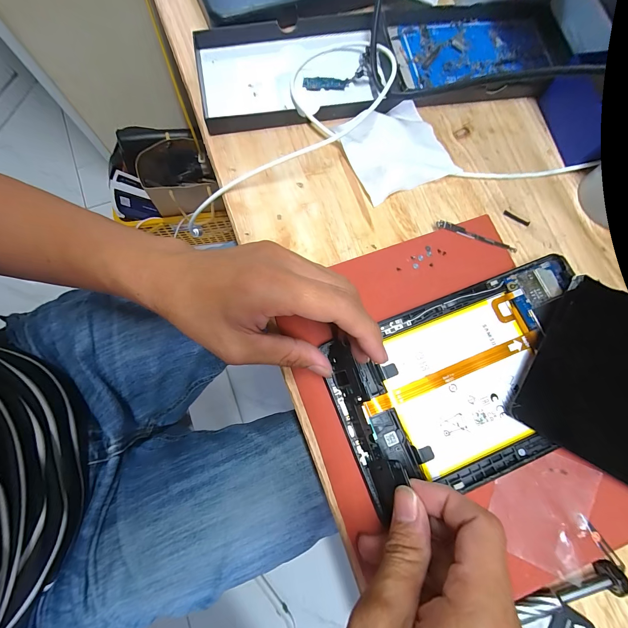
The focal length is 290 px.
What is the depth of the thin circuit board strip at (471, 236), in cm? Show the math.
Endpoints: (434, 224), (515, 248)
Actual span ~ 6.9 cm
Span in the image = sqrt((515 - 434)**2 + (248 - 224)**2) = 84 px
Distance from the camera = focal length * actual span / span in the image = 290 * 6.9 / 84 = 23.8 cm
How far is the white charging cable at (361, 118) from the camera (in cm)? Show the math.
Endpoints: (188, 230), (599, 162)
Actual span ~ 36.5 cm
Span in the image = sqrt((599 - 188)**2 + (230 - 162)**2) = 417 px
Distance from the camera = focal length * actual span / span in the image = 290 * 36.5 / 417 = 25.4 cm
